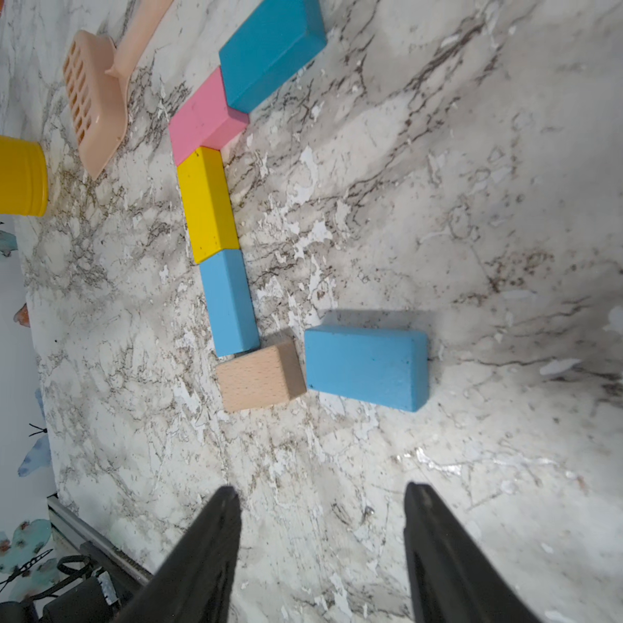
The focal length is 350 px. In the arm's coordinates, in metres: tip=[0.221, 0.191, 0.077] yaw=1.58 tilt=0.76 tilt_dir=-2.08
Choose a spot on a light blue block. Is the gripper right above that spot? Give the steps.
Light blue block: pixel (227, 301)
Where the gripper would land: (425, 419)
Gap right in the picture ≈ -0.117 m
Gap up in the picture ≈ 0.042 m
Picture right, in the arm's axes = (cos(yaw), sin(yaw)) = (cos(1.58), sin(1.58)) = (-0.009, 1.000)
Picture up, in the arm's axes = (-sin(yaw), cos(yaw)) = (-1.000, -0.009)
Move = gap right * picture right + gap up * picture up = -0.117 * (-0.009, 1.000) + 0.042 * (-1.000, -0.009) = (-0.041, -0.117) m
New position = tip + move = (0.221, 0.191) + (-0.041, -0.117) = (0.180, 0.074) m
Distance to move = sqrt((-0.041)^2 + (-0.117)^2) = 0.124 m
Lined up (within 0.02 m)? 0.124 >= 0.02, so no
